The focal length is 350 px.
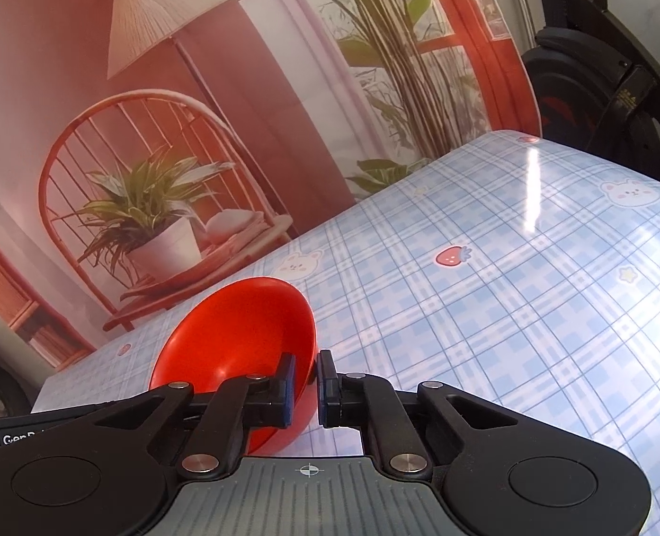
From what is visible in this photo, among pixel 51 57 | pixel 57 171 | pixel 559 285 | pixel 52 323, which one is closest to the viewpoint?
pixel 559 285

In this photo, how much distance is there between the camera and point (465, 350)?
0.215 metres

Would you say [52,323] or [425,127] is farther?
[52,323]

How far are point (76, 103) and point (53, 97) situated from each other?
5.1cm

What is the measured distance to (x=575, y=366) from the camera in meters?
0.166

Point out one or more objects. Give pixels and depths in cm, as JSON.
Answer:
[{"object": "tablecloth", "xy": [511, 305], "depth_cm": 22.3}]

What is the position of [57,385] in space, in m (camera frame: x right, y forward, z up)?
(-0.501, 0.483, -0.217)

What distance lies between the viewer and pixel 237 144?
0.521 m

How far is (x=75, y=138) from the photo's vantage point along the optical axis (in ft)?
1.455

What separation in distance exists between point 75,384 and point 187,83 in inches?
20.21

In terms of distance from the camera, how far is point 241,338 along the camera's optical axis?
198 millimetres

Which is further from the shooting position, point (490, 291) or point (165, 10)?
point (165, 10)

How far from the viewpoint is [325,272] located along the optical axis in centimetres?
35.8

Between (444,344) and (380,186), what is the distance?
422 mm

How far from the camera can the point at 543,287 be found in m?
0.217

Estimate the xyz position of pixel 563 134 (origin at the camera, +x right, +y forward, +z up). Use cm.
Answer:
(50.7, 60.1, 28.7)

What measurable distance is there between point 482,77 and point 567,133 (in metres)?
0.263

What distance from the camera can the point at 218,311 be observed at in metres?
0.198
